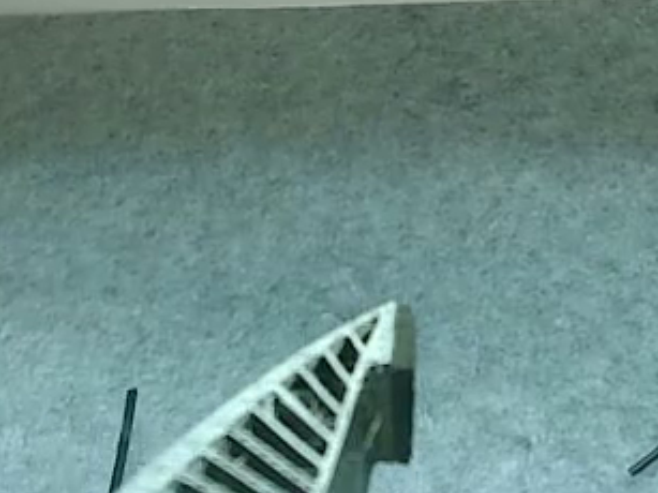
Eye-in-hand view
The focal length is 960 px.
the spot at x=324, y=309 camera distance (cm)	45
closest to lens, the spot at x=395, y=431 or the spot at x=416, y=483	spot at x=395, y=431
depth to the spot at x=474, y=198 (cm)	45
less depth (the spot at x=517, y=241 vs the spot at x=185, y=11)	spot at x=517, y=241
